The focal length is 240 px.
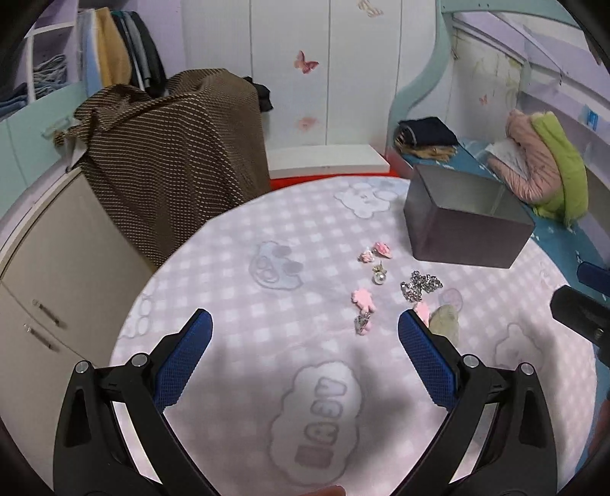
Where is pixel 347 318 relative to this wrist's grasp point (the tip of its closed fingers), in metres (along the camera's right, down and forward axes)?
(0.035, 0.025, 0.052)

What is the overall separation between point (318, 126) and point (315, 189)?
1.069 m

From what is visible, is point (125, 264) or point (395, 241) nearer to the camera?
point (395, 241)

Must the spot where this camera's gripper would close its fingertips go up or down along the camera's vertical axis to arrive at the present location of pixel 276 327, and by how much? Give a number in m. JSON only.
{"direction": "down", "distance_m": 0.031}

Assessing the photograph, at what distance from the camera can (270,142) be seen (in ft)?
4.081

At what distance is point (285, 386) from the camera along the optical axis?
0.144m

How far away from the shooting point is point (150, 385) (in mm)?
54

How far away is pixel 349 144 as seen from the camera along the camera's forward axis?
1280mm

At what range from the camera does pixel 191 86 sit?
0.738 metres

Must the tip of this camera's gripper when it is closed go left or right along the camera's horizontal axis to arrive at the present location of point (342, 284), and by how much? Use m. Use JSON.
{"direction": "right", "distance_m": 0.034}

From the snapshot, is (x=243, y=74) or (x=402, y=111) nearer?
(x=243, y=74)

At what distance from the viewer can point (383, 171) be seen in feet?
3.574

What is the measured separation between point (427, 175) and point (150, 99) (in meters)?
1.027

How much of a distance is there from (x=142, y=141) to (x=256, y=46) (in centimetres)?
84.6

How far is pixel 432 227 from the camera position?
0.193 m

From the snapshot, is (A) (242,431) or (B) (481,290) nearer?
(A) (242,431)

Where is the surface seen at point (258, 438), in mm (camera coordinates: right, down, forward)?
(-32, 129, 114)

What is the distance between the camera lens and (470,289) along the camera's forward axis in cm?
19.2

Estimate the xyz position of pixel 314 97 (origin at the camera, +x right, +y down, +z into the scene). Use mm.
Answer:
(50, -799, 1082)

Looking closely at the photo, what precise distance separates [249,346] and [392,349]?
0.111 metres

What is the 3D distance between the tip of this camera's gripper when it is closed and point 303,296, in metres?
0.071

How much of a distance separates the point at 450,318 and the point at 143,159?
71.2cm

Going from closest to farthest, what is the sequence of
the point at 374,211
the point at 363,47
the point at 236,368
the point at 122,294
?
1. the point at 236,368
2. the point at 374,211
3. the point at 122,294
4. the point at 363,47

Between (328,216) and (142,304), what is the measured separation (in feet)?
0.761

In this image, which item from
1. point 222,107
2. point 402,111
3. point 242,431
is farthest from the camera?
point 402,111

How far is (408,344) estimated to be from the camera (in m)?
0.096

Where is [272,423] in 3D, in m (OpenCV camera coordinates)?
(-0.022, 0.120, 0.123)
